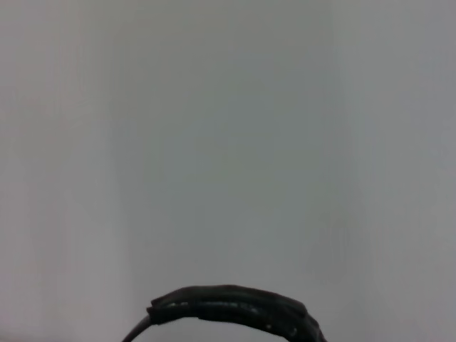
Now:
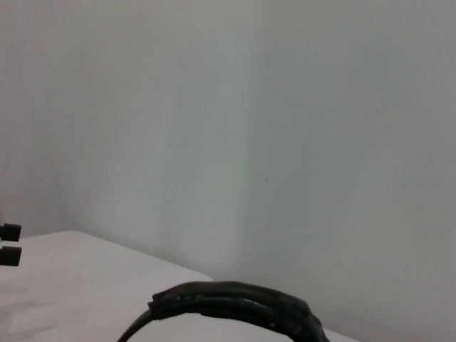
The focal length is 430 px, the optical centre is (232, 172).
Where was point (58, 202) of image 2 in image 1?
out of view
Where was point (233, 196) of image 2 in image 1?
[114, 270]
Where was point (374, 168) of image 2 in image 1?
[260, 222]
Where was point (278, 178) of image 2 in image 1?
[161, 244]
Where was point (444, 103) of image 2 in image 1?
[317, 143]
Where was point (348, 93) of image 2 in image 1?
[215, 141]
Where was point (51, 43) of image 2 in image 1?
out of view
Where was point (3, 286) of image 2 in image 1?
out of view
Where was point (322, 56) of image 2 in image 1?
[177, 100]
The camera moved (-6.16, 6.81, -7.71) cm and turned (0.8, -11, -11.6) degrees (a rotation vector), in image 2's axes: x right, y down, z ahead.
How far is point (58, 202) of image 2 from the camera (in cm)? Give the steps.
Match in image 1: out of view, so can't triangulate
Depth by eye: about 93.3 cm
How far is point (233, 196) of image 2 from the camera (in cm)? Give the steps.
Match in image 1: (114, 270)
Lens distortion: small
With the camera's turn undone = (114, 270) rotated by (-0.8, 11, 11.6) degrees = (182, 256)
Parallax in y = 256 - 196 = 60 px
Pixels from centre = 256 - 172 = 84 px
Depth = (focal length * move down - pixels from centre * move ahead) / parallax = (430 * 6.81 - 84 * (-7.71)) / 60 = (2928.3 - (-647.64)) / 60 = 3575.94 / 60 = 59.6 cm
